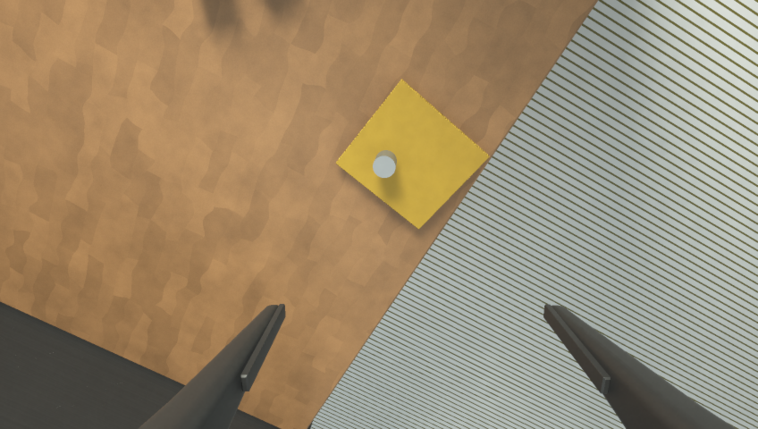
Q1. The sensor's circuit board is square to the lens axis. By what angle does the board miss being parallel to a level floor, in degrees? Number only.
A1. 23

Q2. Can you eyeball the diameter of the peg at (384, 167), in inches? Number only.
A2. 0.8

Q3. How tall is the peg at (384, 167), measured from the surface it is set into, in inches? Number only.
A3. 0.8

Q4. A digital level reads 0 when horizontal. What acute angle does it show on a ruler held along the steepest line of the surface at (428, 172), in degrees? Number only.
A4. 0

